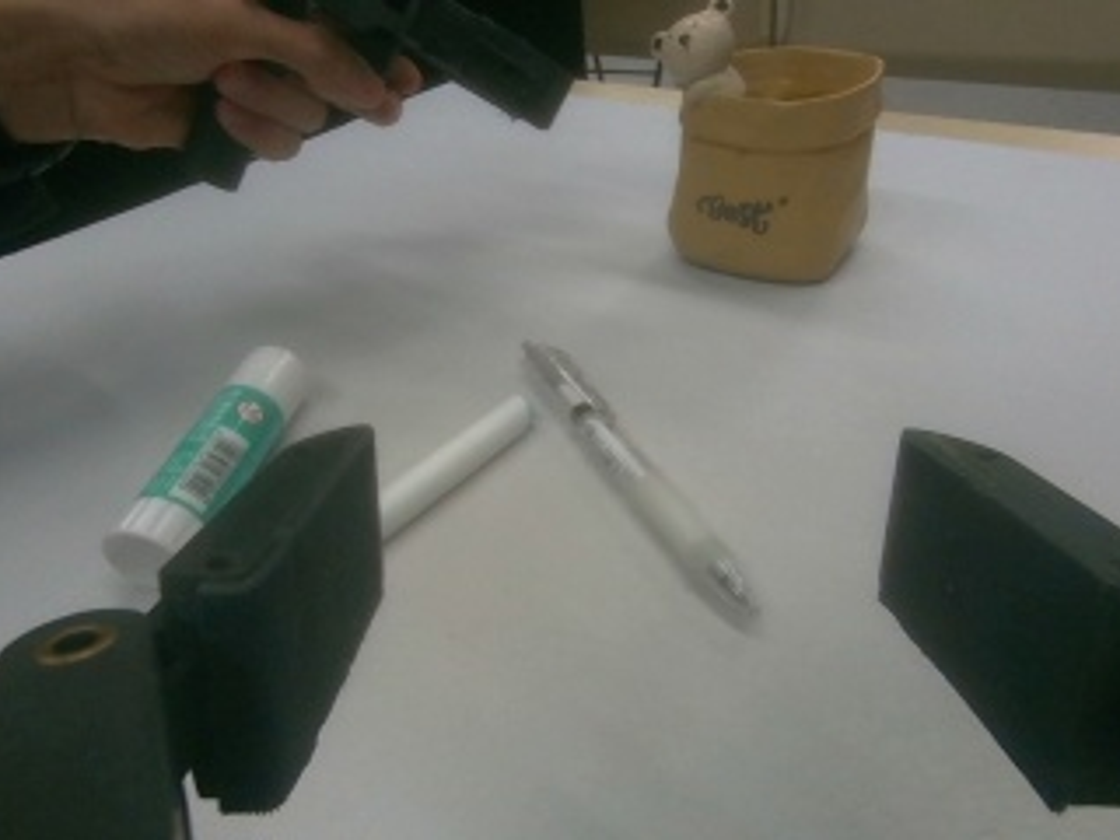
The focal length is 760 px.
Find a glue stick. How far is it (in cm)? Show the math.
Position in the image: (204, 460)
Edge pixels: (123, 576), (298, 358)
Size in the image = √((298 − 123)² + (576 − 358)²) = 280 px
True size ≈ 9.6 cm
Distance = focal length × true size / size in the image = 760 × 9.6 / 280 = 26.1 cm
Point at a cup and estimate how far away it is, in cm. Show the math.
Position in the image: (775, 159)
Edge pixels: (679, 151), (867, 172)
Size in the image = √((867 − 679)² + (172 − 151)²) = 189 px
True size ≈ 7.4 cm
Distance = focal length × true size / size in the image = 760 × 7.4 / 189 = 29.8 cm
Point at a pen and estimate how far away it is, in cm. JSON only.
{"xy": [635, 474], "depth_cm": 23.0}
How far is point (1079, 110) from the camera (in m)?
1.359
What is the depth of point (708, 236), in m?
0.322
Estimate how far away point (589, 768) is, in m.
0.167
